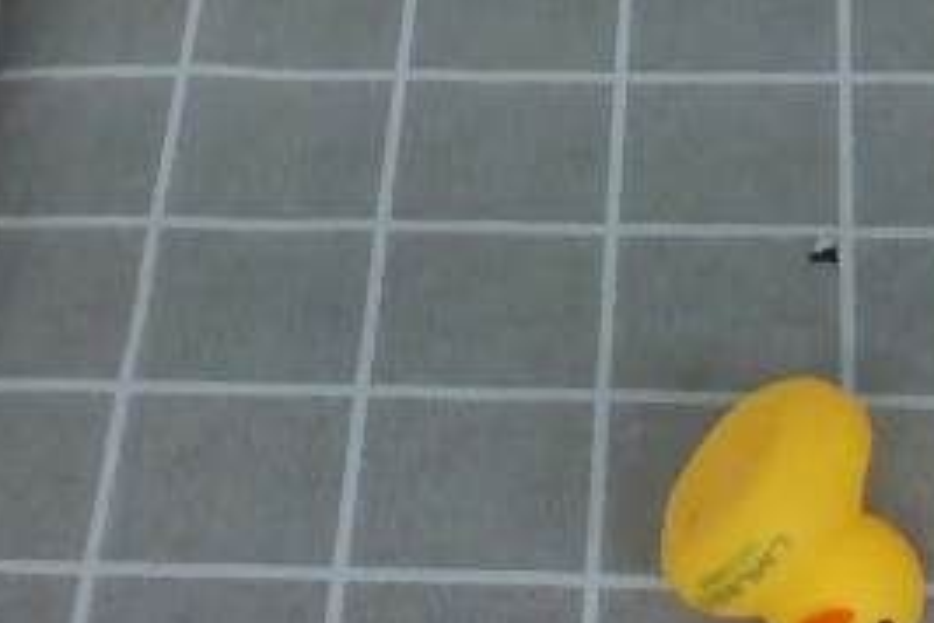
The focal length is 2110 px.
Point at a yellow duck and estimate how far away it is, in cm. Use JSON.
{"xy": [774, 537], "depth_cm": 36.6}
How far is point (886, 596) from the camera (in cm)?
37.6
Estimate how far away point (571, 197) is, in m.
0.458
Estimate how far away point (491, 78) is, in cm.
47.7
